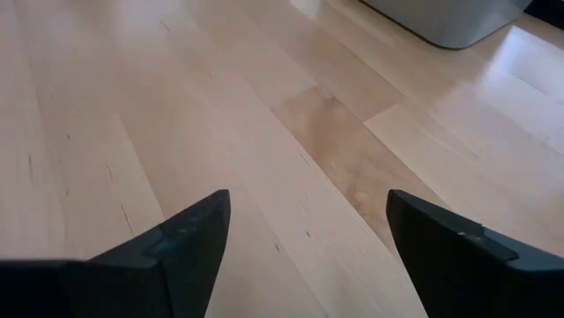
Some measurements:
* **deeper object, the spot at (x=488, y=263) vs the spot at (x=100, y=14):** spot at (x=100, y=14)
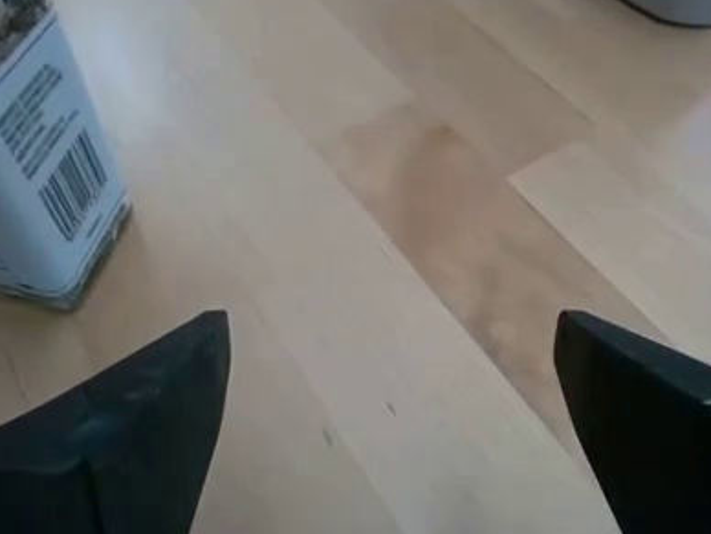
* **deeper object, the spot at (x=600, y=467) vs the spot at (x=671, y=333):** spot at (x=671, y=333)
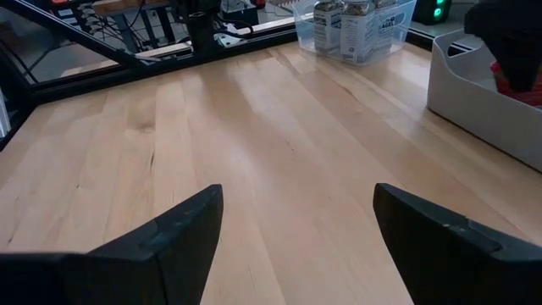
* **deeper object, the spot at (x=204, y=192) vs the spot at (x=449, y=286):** spot at (x=204, y=192)
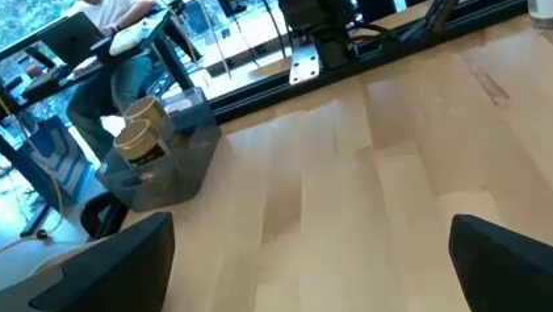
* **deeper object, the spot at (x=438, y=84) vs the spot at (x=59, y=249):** spot at (x=59, y=249)
